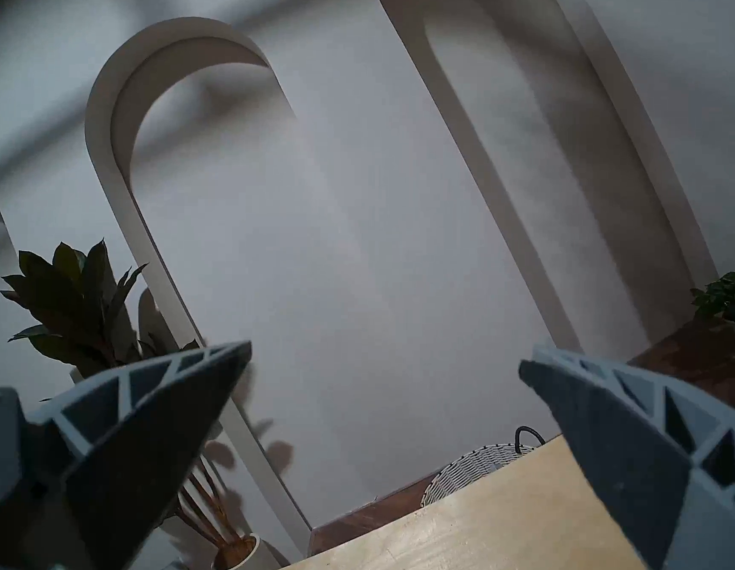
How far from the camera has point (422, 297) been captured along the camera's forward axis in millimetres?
1582

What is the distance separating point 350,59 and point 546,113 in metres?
0.88

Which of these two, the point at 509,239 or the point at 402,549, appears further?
the point at 509,239

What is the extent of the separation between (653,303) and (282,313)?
1653mm

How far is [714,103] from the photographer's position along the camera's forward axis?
1.46 metres

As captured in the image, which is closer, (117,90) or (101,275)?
(101,275)

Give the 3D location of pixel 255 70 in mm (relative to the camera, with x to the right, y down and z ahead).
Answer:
(-487, -904, 1661)

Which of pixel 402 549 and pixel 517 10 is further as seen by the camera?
pixel 517 10

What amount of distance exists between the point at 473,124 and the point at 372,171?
535 mm

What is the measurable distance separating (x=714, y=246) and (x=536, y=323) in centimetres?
86.1

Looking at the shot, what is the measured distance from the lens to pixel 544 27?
5.355ft

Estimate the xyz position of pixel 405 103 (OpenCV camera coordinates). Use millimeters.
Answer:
(142, -679, 1494)

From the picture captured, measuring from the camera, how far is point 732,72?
4.727 ft

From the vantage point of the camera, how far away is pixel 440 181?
1.53m

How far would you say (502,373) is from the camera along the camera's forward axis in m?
1.62

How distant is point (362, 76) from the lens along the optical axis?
148.5cm

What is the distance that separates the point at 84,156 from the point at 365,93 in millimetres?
1135

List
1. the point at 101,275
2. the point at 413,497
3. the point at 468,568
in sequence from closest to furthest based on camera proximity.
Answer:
the point at 468,568, the point at 101,275, the point at 413,497

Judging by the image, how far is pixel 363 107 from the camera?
149.8 centimetres

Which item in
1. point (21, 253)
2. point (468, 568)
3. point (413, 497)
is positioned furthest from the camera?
point (413, 497)

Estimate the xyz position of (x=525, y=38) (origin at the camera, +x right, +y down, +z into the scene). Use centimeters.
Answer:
(70.0, -108.3, 164.0)

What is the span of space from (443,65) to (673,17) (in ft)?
3.44

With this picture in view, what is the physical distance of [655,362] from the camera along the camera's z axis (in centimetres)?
165.9
